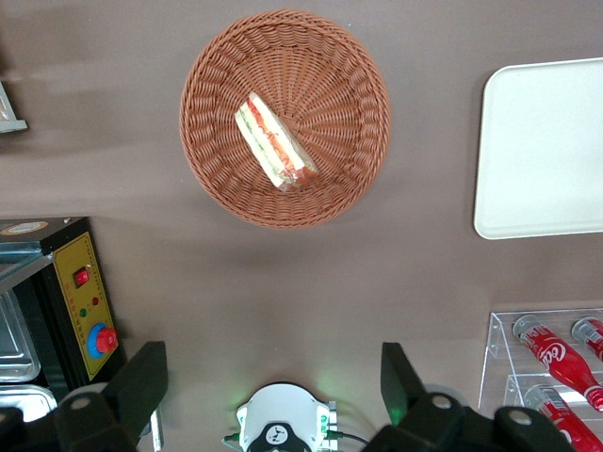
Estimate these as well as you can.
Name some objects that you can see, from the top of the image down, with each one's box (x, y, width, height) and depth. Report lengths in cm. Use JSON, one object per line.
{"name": "brown wicker basket", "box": [180, 10, 210, 219], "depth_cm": 52.5}
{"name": "white tray", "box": [474, 58, 129, 181], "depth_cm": 57.4}
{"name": "wrapped sandwich", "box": [235, 92, 83, 100], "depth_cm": 45.7}
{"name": "clear plastic bin", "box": [479, 309, 124, 131], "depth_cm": 70.3}
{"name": "red soda bottle", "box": [513, 315, 90, 97], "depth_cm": 55.5}
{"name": "red soda bottle", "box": [524, 386, 79, 66], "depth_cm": 59.7}

